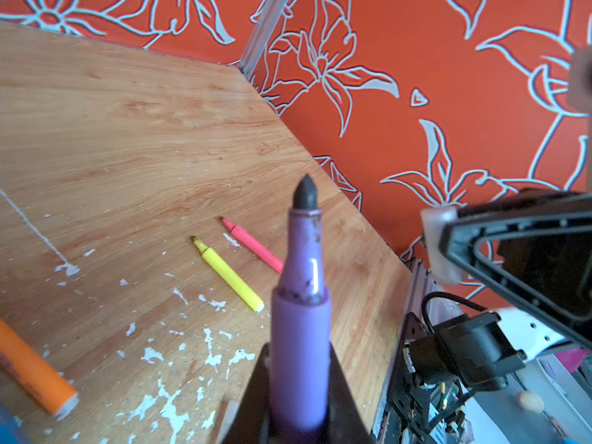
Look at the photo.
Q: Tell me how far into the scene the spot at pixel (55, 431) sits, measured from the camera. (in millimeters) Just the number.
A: 178
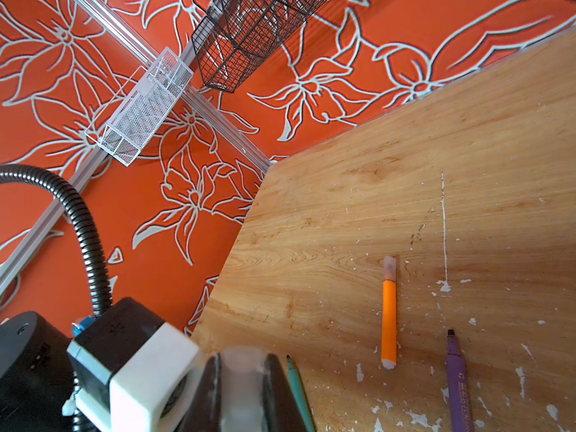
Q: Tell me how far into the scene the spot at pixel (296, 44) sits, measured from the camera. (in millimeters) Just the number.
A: 609
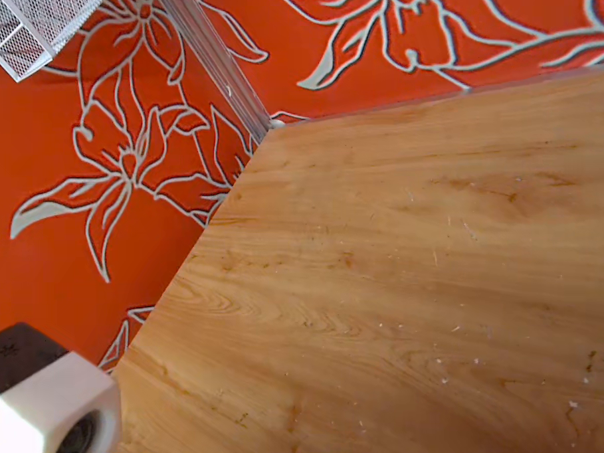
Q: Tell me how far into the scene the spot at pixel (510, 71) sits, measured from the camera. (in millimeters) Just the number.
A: 632
